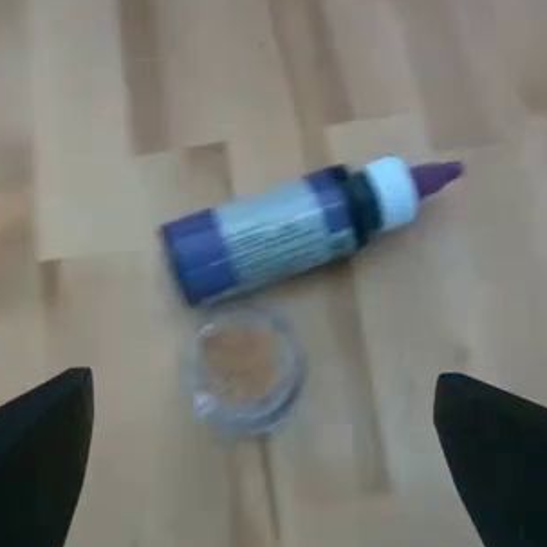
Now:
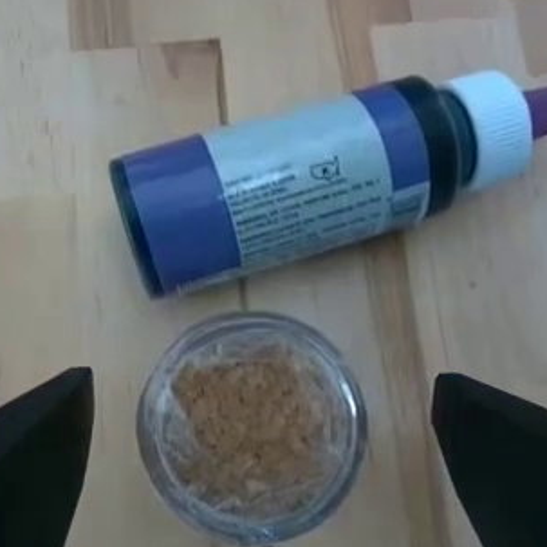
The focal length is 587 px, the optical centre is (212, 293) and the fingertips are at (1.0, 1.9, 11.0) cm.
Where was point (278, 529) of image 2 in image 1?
[253, 417]
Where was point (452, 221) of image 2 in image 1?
[379, 250]
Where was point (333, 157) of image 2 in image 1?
[290, 217]
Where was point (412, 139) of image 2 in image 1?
[339, 203]
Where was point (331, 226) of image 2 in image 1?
[293, 258]
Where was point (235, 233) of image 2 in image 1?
[234, 265]
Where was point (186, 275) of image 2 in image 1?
[206, 292]
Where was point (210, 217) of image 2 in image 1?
[219, 256]
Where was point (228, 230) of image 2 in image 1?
[229, 263]
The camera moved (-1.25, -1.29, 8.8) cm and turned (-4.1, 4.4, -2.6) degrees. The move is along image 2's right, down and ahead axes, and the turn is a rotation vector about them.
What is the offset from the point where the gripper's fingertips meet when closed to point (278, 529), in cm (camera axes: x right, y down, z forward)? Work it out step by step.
Same point in image 1: (253, 417)
Lens distortion: small
Corrected for the turn = (253, 417) rotated by (4.1, -4.4, 2.6) degrees = (203, 374)
Disparity in y = 374 - 529 = -155 px
Pixels from centre = 374 - 293 = 81 px
Depth = (focal length × move down - pixels from centre × move ahead) / disparity = (587 × (-1.29) - 81 × 8.8) / (-155) = (-757.23 - 712.8) / (-155) = -1470.03 / (-155) = 9.5 cm
Right of the camera = (x - centre x) × depth / focal length = (278 - 212) × 9.5 / 587 = 1.1 cm
Down from the camera = (y - centre y) × depth / focal length = (529 - 293) × 9.5 / 587 = 3.8 cm
From the fingertips = (right, down, depth) - fingertips = (1.1, 3.8, 9.5) - (1.0, 1.9, 11.0) = (0.1, 1.9, -1.5) cm
Between the fingers? maybe
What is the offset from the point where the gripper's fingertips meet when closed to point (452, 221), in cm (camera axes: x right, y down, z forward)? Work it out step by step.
Same point in image 1: (379, 250)
Lens distortion: small
Corrected for the turn = (379, 250) rotated by (4.1, -4.4, 2.6) degrees = (335, 215)
Disparity in x = 335 - 452 = -117 px
Pixels from centre = 335 - 212 = 123 px
Depth = (focal length × move right - pixels from centre × move ahead) / disparity = (587 × (-1.25) - 123 × 8.8) / (-117) = (-733.75 - 1082.4) / (-117) = -1816.15 / (-117) = 15.5 cm
Right of the camera = (x - centre x) × depth / focal length = (452 - 212) × 15.5 / 587 = 6.3 cm
Down from the camera = (y - centre y) × depth / focal length = (221 - 293) × 15.5 / 587 = -1.9 cm
From the fingertips = (right, down, depth) - fingertips = (6.3, -1.9, 15.5) - (1.0, 1.9, 11.0) = (5.3, -3.8, 4.5) cm
Between the fingers? no
